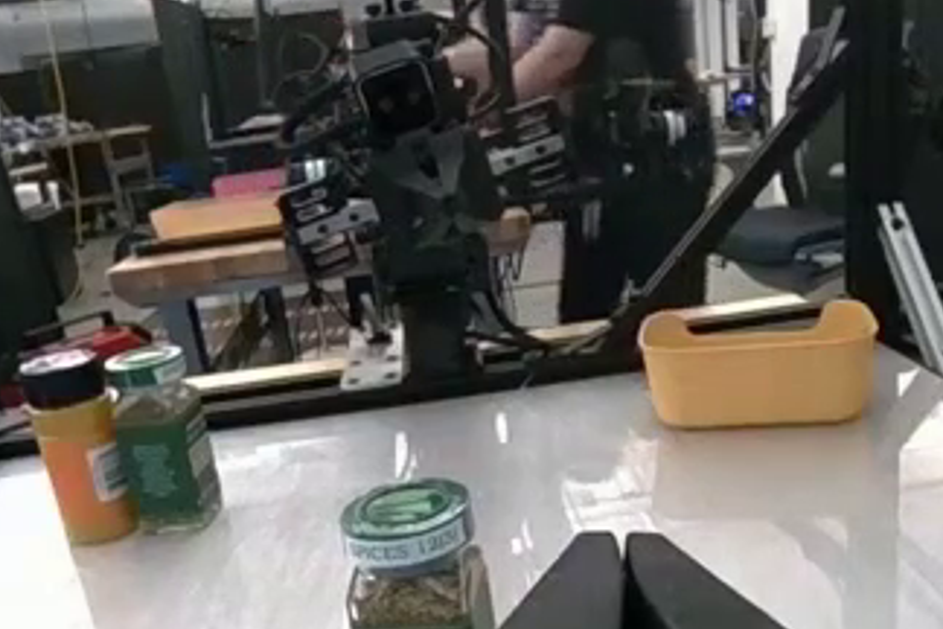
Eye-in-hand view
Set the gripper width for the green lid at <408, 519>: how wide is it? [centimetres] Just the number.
4

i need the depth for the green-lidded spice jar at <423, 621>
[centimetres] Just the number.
31

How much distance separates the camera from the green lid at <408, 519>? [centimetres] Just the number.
31

